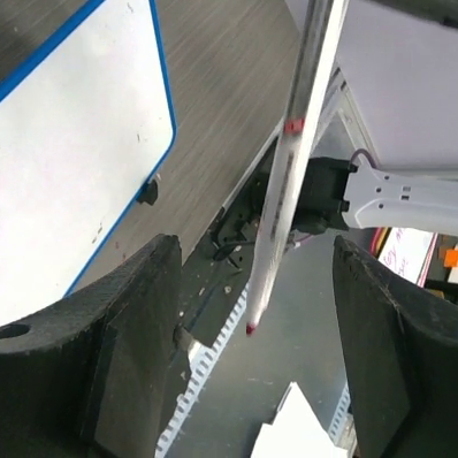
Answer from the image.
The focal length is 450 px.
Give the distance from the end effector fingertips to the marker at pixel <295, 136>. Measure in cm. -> approx 3.8 cm
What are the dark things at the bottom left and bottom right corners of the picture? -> The gripper's fingers
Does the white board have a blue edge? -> Yes, the white board has a blue edge.
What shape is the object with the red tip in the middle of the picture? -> Long and thin, like a stick
